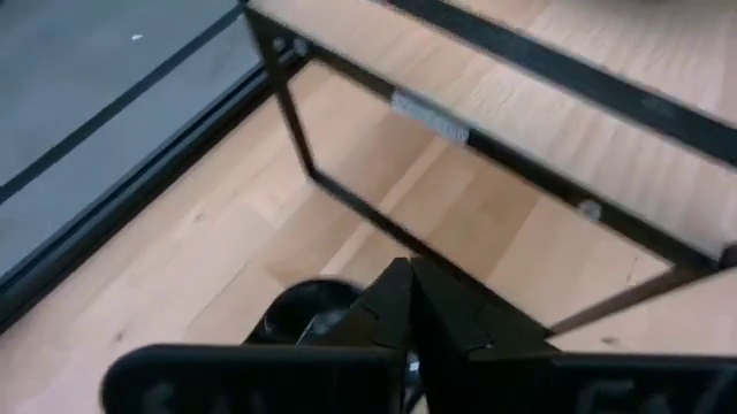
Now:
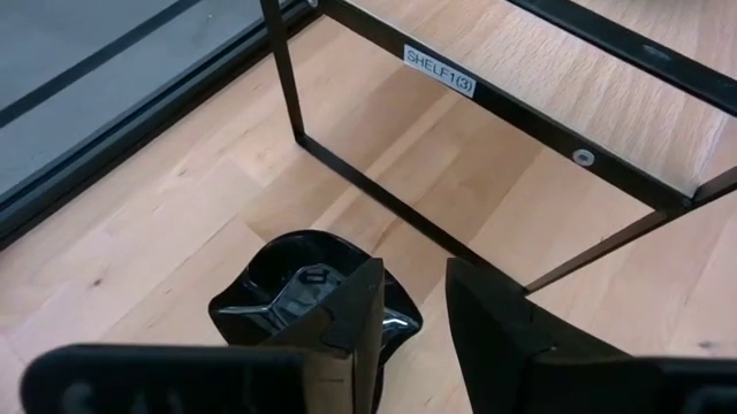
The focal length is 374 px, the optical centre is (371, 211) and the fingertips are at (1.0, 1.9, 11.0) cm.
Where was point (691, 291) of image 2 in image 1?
out of view
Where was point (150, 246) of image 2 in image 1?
[169, 296]
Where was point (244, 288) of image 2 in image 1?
[262, 336]
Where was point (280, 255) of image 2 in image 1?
[295, 306]
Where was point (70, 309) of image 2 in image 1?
[95, 366]
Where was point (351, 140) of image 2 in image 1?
[362, 173]
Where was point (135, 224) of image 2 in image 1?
[154, 274]
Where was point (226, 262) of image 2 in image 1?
[244, 309]
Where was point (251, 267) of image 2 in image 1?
[267, 318]
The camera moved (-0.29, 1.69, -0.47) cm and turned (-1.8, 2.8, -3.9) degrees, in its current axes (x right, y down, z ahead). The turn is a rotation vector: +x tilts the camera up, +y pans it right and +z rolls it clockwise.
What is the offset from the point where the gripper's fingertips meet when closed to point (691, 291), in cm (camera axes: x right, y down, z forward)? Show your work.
Match in image 1: out of view, so can't triangulate
Depth ≈ 26.1 cm
Right of the camera ≈ 22.6 cm
Down from the camera ≈ 5.7 cm
From the fingertips = (right, down, depth) − fingertips = (22.6, 5.7, 26.1) − (1.0, 1.9, 11.0) = (21.6, 3.8, 15.1) cm
Between the fingers? no
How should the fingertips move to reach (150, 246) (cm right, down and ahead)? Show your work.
Match in image 1: (169, 296)
Lens distortion: small
Corrected for the turn = (169, 296) rotated by (1.8, -2.8, 3.9) degrees = (141, 271)
Shift in y = 271 − 246 = 25 px
Pixels from centre = 271 − 211 = 60 px
Depth = (focal length × move down − pixels from centre × move ahead) ÷ shift = (374 × 1.69 − 60 × (-0.47)) ÷ 25 = (632.06 − (-28.2)) ÷ 25 = 660.26 ÷ 25 = 26.4 cm
Right of the camera ≈ -15.8 cm
Down from the camera ≈ 2.5 cm
From the fingertips = (right, down, depth) − fingertips = (-15.8, 2.5, 26.4) − (1.0, 1.9, 11.0) = (-16.8, 0.6, 15.4) cm
Between the fingers? no
